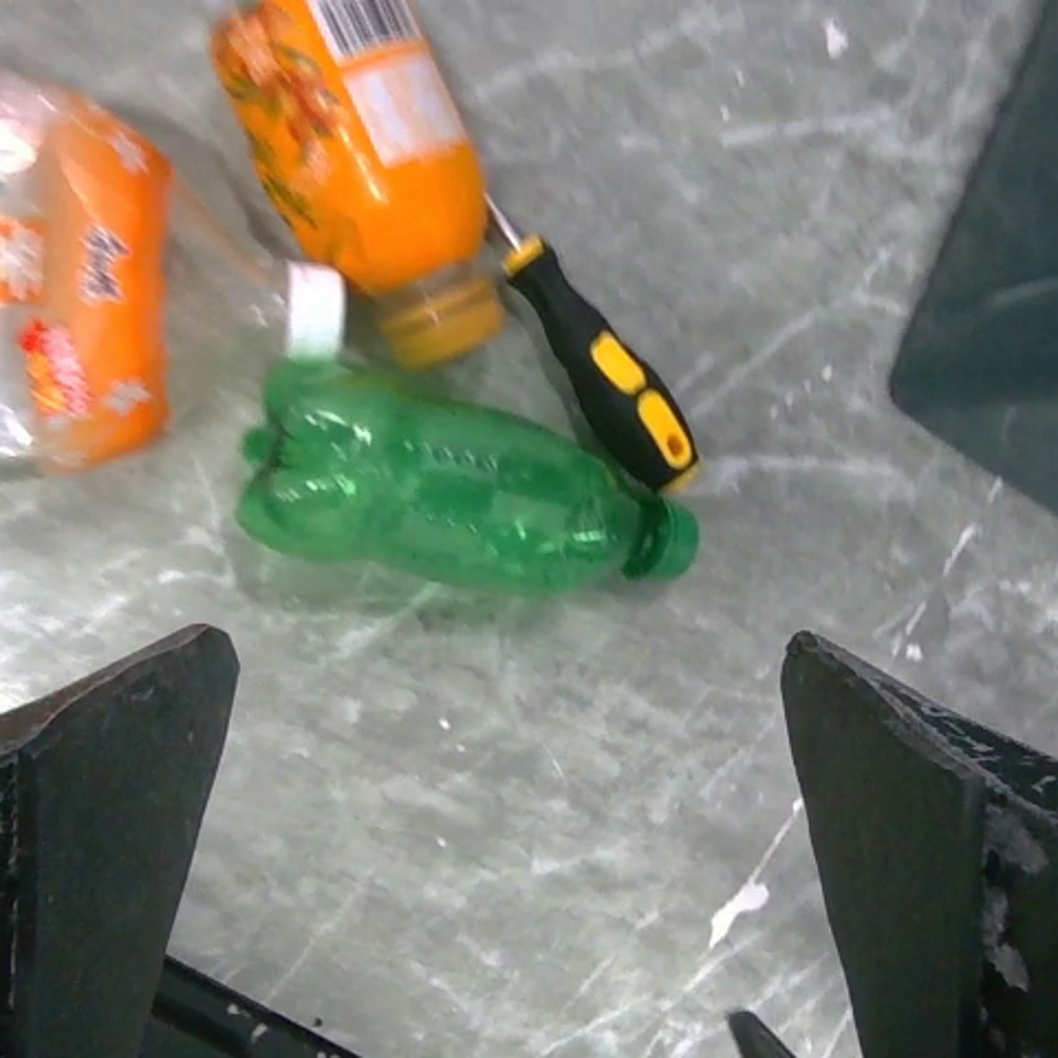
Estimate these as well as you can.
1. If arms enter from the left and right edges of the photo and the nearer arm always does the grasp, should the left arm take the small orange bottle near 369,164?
yes
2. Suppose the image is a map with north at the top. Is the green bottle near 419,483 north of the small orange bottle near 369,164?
no
